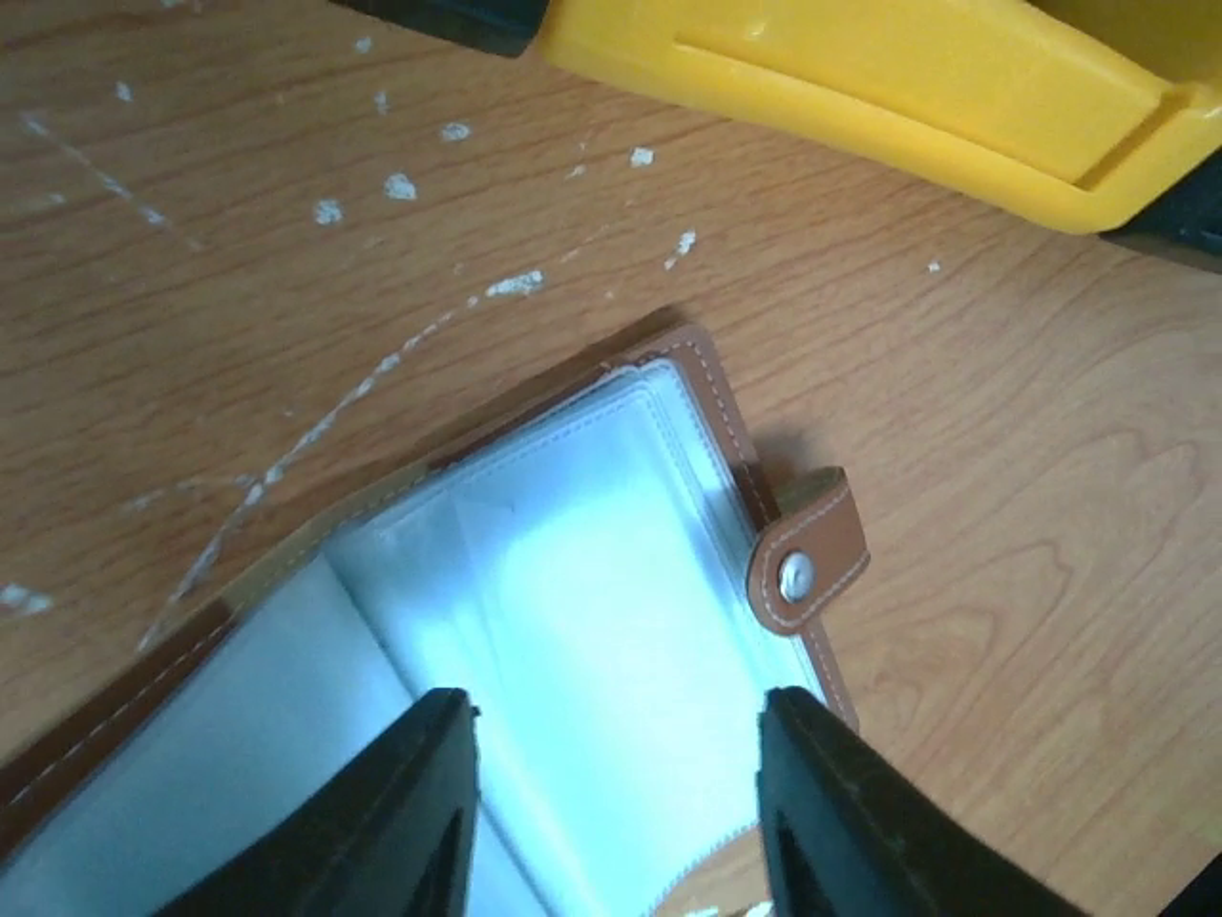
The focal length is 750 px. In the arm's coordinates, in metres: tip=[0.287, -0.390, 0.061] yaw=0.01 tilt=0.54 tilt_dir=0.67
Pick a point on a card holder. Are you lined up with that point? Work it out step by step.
Card holder: at (575, 564)
Spot straight below the gripper: (521, 639)
Error right in the picture: about 0.010 m
Error up in the picture: about 0.012 m
Picture right, in the arm's axes = (cos(yaw), sin(yaw)) = (cos(0.01), sin(0.01)) = (1.000, 0.010)
Picture up, in the arm's axes = (-sin(yaw), cos(yaw)) = (-0.010, 1.000)
Move = error right * picture right + error up * picture up = 0.010 * (1.000, 0.010) + 0.012 * (-0.010, 1.000) = (0.010, 0.012) m
Goal = tip + move = (0.287, -0.390) + (0.010, 0.012) = (0.297, -0.378) m
Distance to move = sqrt(0.010^2 + 0.012^2) = 0.016 m
Lined up (within 0.02 m)? 0.016 < 0.02, so yes
